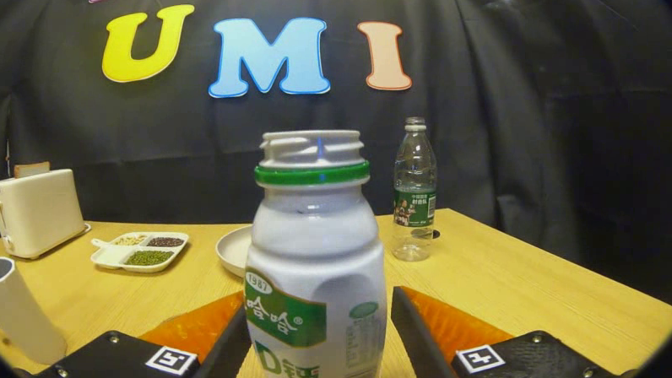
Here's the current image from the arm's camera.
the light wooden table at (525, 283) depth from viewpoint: 27 centimetres
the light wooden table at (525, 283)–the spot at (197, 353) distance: 35 centimetres
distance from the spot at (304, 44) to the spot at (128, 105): 60 centimetres
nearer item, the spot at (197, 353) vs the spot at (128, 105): the spot at (197, 353)
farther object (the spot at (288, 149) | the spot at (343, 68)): the spot at (343, 68)
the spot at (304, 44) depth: 74 centimetres
